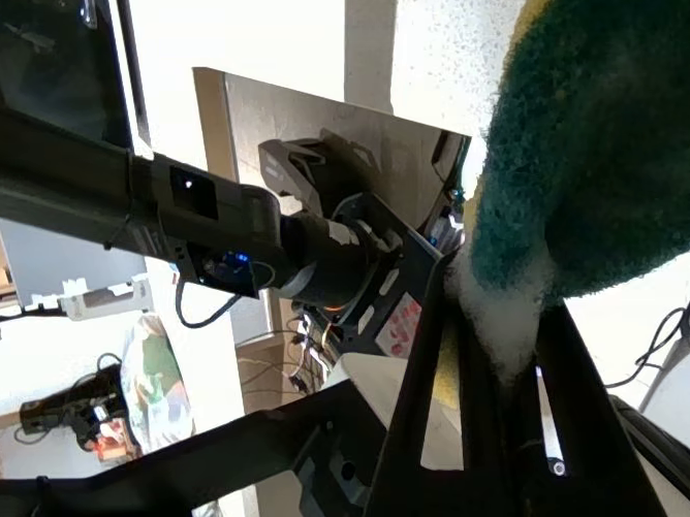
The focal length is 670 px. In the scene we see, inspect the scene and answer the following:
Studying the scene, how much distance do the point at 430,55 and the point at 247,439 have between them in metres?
0.331

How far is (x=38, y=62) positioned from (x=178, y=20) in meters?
0.353

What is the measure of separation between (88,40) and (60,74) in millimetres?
83

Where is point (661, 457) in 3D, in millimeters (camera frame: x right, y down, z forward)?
(226, 142, 444)

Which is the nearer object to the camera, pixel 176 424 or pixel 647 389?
pixel 647 389

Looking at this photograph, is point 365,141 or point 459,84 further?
point 365,141

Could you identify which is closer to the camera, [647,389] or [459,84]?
[459,84]

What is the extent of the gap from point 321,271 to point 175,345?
119.8cm

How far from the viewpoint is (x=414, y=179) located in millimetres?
2139

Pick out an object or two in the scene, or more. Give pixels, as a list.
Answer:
- sponge (651, 121)

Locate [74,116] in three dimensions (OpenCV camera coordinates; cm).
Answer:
(-51.2, -27.1, 135.7)

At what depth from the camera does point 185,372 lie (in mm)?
1721

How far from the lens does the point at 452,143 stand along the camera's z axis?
1.930 m

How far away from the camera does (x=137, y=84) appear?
1.395 m

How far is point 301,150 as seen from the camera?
97.27 inches

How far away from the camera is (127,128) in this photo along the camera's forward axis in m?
1.423

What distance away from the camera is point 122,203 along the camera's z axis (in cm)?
49.8

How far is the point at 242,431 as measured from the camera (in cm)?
29.9
